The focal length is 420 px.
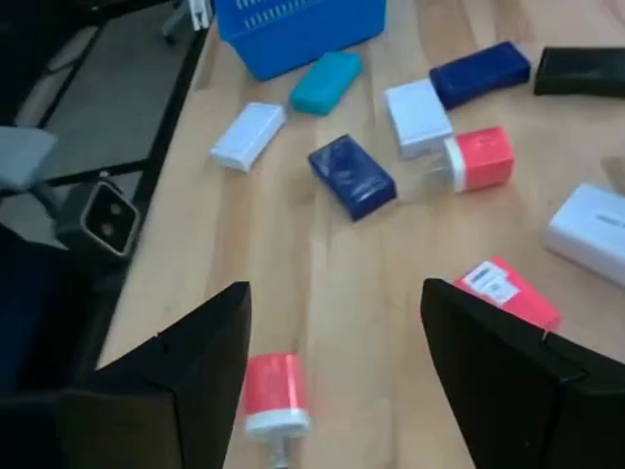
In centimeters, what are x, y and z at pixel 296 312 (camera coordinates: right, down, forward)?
(-1.0, 4.6, 25.1)

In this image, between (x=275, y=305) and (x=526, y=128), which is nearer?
(x=275, y=305)

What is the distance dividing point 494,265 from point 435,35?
0.830ft

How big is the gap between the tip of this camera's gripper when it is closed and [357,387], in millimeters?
124

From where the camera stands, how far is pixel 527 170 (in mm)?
262

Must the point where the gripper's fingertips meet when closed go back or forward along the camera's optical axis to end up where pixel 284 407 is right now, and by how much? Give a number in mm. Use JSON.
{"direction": "forward", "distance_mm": 84}

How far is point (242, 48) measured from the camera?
361 millimetres

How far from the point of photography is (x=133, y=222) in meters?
0.315

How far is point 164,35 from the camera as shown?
7.473 ft

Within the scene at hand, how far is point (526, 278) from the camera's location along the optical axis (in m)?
0.224

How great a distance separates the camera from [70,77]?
2.354 meters

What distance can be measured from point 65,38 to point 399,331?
3112mm

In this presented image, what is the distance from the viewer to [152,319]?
0.277 m

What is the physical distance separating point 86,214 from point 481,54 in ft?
0.982

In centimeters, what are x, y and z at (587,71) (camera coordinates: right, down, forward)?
(17.9, -10.6, 27.4)

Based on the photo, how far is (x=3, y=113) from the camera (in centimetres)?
209.2

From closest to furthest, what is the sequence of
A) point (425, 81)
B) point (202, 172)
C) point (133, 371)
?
point (133, 371) < point (425, 81) < point (202, 172)

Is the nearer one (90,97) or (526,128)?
(526,128)

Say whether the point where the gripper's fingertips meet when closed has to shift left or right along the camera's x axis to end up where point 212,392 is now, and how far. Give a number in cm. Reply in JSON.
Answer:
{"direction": "left", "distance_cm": 2.7}

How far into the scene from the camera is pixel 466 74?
303mm

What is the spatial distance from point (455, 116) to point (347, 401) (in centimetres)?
21.0

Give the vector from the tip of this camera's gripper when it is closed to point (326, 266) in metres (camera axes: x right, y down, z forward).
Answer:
(-0.001, 0.001, 0.154)

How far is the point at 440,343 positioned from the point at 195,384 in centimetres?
5.4

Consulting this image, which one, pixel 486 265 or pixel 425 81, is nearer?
pixel 486 265

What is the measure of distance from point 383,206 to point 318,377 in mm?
116

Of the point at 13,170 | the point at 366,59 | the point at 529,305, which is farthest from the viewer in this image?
the point at 13,170

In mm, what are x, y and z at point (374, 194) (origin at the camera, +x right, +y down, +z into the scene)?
(39, -25, 268)
